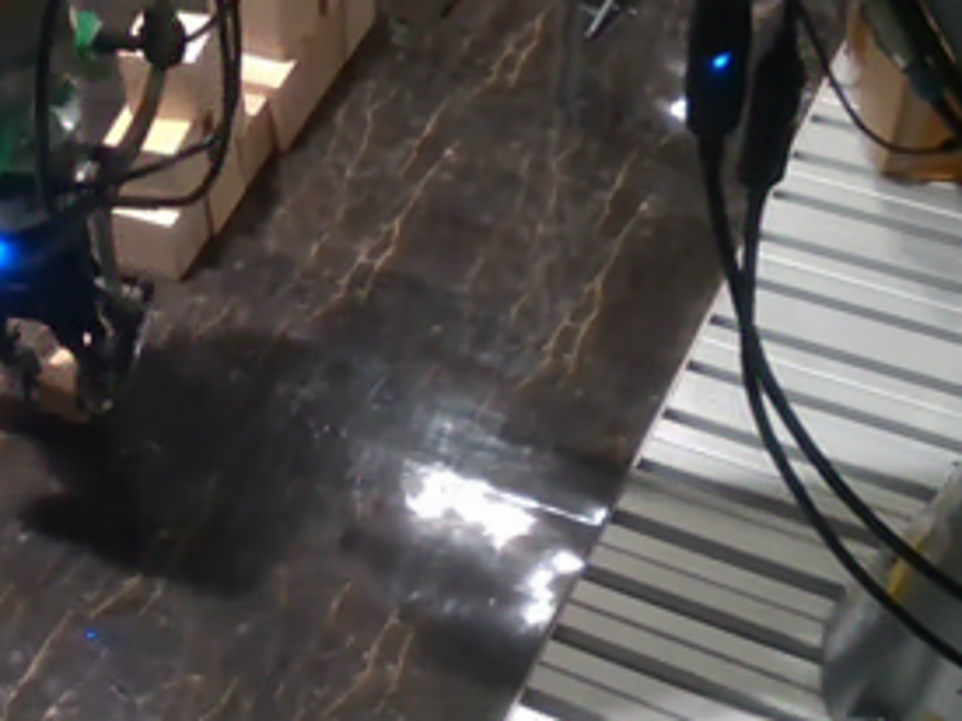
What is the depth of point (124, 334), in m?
0.894
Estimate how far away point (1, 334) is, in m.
0.922
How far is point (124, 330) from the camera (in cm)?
89.1
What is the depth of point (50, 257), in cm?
84.9
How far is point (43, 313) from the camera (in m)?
0.891
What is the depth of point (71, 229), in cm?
85.2
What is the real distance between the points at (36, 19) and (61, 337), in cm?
22.1
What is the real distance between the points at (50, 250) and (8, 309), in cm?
7.7
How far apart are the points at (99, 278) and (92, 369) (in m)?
0.063
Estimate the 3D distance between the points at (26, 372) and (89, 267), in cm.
11.4
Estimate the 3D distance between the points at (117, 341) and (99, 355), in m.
0.029
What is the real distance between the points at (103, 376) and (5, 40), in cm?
26.1
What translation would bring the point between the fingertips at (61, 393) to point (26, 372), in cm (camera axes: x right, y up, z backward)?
-2.0, 1.3, 0.5
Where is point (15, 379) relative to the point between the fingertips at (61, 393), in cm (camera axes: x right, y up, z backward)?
-2.5, 0.8, 1.5
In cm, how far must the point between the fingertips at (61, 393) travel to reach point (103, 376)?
4.6
